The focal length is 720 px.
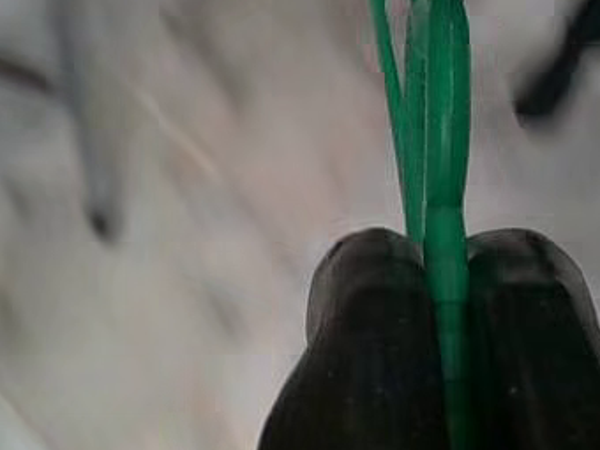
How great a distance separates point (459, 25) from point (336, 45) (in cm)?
73.6

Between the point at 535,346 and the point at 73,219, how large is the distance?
795 mm

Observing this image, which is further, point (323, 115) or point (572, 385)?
point (323, 115)

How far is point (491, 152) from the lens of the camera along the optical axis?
0.73 m

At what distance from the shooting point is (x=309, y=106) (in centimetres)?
79.2

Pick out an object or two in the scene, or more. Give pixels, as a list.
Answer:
- green hanger (433, 55)

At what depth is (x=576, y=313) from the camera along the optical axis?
0.225 ft

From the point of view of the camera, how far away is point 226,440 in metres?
0.68

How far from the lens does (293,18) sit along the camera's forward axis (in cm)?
82.8

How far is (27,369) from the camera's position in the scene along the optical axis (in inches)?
30.56

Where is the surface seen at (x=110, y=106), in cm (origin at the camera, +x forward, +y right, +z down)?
(84.1, -21.2, -13.4)

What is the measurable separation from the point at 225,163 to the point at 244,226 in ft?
0.26

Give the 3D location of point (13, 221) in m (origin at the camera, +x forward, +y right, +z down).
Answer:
(0.830, -0.311, -0.004)

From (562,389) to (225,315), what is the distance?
68.2 centimetres

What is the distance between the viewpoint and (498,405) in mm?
64

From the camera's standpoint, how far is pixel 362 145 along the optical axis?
76.4 cm

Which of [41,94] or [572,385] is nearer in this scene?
[572,385]
